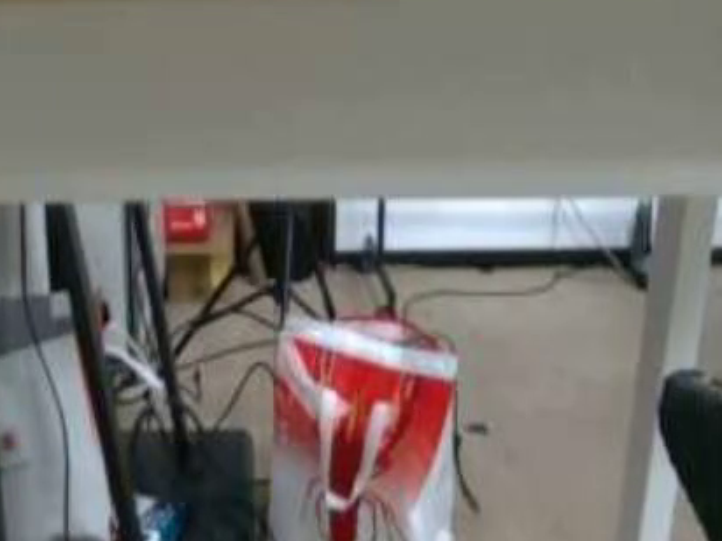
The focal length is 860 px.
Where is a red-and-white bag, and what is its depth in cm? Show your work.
Pixel: (363, 394)
Endpoints: (273, 455), (453, 459)
Size in the image = sqrt((453 - 273)**2 + (459 - 455)**2) = 180 px
Actual size ~ 29.1 cm
Depth = focal length * actual size / size in the image = 860 * 29.1 / 180 = 139.0 cm
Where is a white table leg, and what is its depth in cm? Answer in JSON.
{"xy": [684, 228], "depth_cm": 73.5}
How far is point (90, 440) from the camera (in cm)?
117.8
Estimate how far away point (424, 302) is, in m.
2.663
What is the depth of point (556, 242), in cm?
299.8
